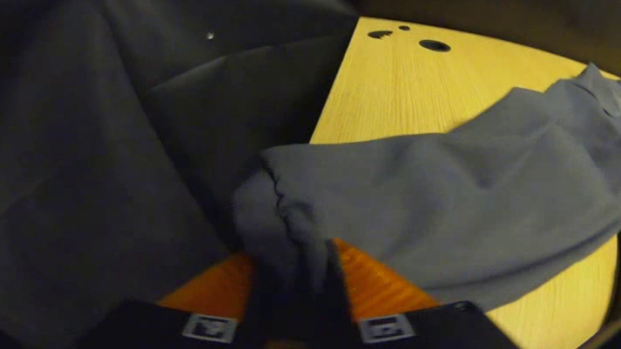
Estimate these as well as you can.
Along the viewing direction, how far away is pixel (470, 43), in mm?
Approximately 398 mm

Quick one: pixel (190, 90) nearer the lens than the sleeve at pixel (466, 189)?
No

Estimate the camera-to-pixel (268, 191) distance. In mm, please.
Approximately 169 mm

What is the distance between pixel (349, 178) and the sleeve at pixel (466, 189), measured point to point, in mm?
Approximately 86 mm

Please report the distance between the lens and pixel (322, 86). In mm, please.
Approximately 562 mm

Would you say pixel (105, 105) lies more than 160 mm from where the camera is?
Yes

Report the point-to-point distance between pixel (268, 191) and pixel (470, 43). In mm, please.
Approximately 483 mm

